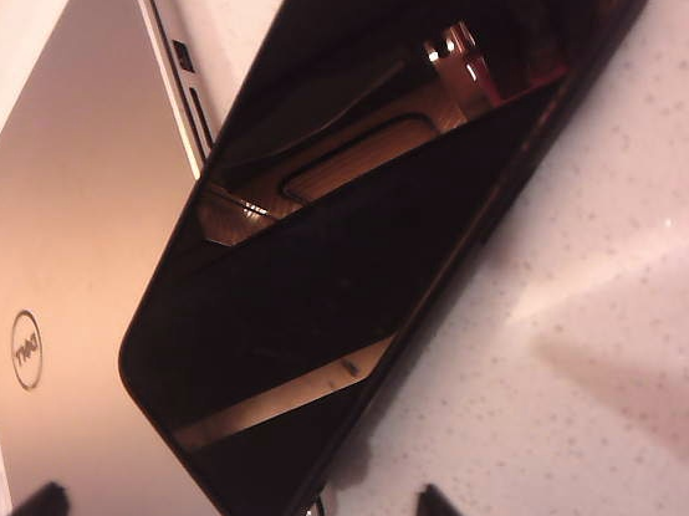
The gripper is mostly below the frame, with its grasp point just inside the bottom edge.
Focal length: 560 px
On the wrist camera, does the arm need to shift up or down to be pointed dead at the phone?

Up.

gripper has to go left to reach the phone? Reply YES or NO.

NO.

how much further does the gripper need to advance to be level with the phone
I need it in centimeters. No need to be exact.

6 cm.

